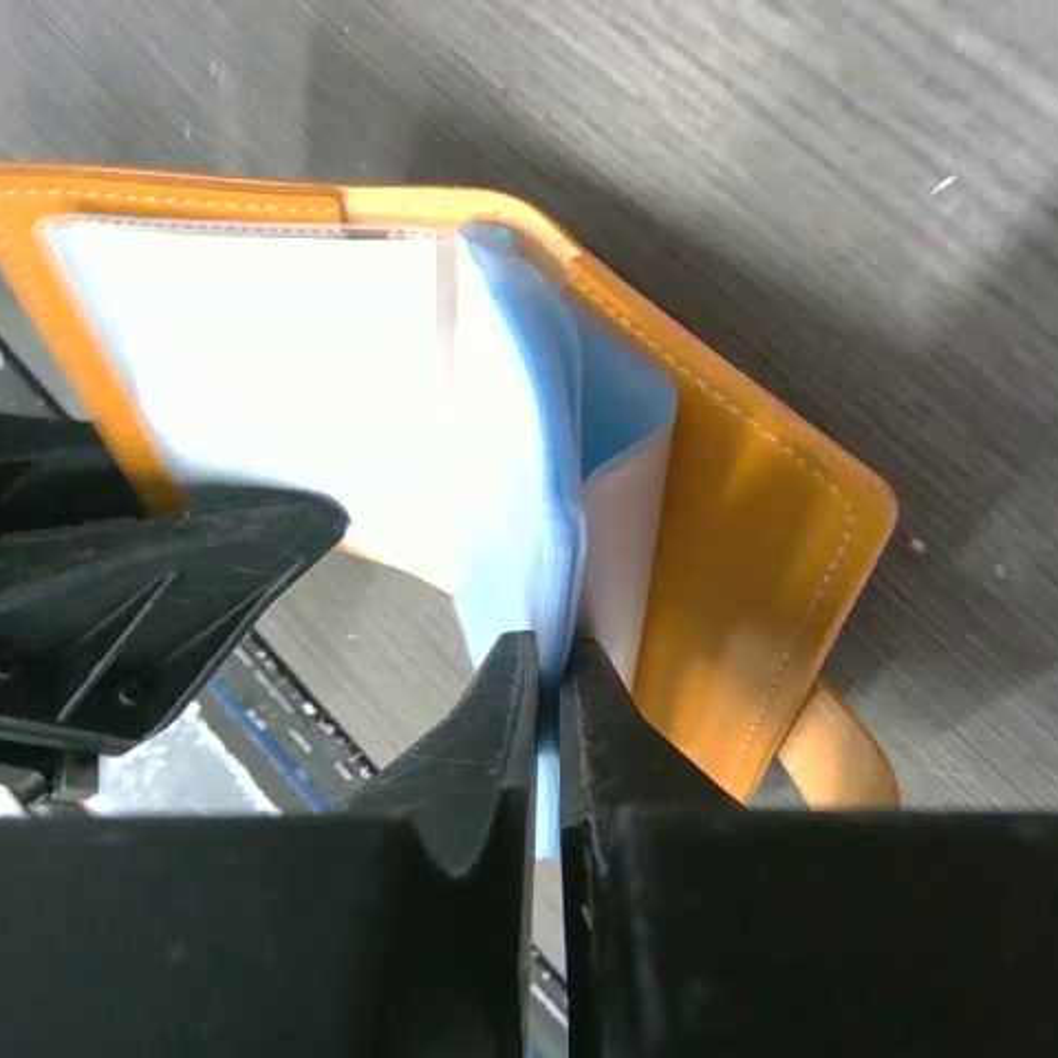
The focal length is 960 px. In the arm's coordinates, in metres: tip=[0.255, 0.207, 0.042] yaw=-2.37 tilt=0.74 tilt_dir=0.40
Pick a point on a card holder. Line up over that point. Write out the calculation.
Card holder: at (774, 505)
Going straight down, the gripper lands at: (641, 581)
Offset right in the picture ≈ 0.022 m
Offset up in the picture ≈ 0.024 m
Picture right, in the arm's axes = (cos(yaw), sin(yaw)) = (cos(-2.37), sin(-2.37)) = (-0.717, -0.697)
Picture up, in the arm's axes = (-sin(yaw), cos(yaw)) = (0.697, -0.717)
Move = offset right × picture right + offset up × picture up = 0.022 × (-0.717, -0.697) + 0.024 × (0.697, -0.717) = (0.001, -0.033) m
Target = tip + move = (0.255, 0.207) + (0.001, -0.033) = (0.256, 0.174) m
Length of the move = √(0.001² + (-0.033)²) = 0.033 m
Already lined up (within 0.02 m)? 0.033 ≥ 0.02, so no
